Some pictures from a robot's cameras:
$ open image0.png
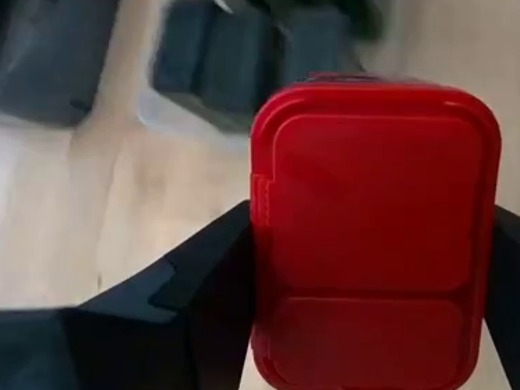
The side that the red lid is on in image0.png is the right.
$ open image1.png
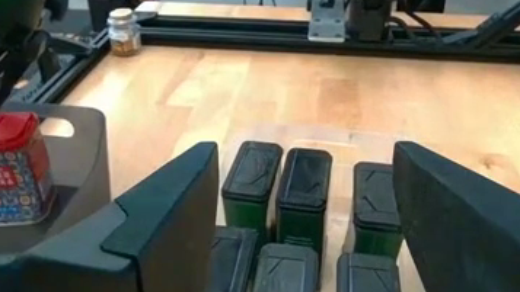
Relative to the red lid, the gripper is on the right.
